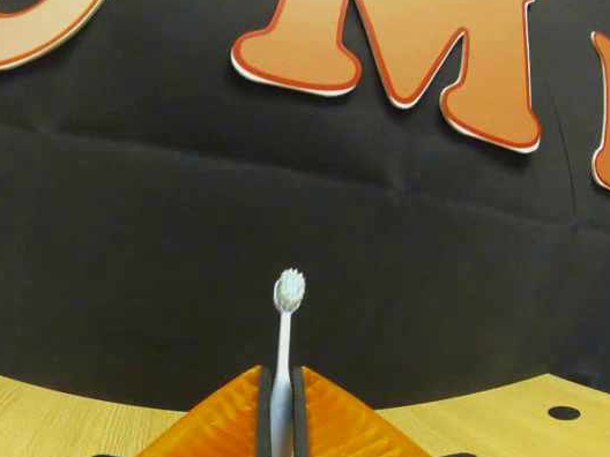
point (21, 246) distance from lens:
11 inches.
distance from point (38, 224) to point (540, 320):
26 inches.
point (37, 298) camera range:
11 inches.
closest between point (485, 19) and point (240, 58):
Point (240, 58).
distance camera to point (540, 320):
19 inches.
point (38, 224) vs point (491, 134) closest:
Point (38, 224).
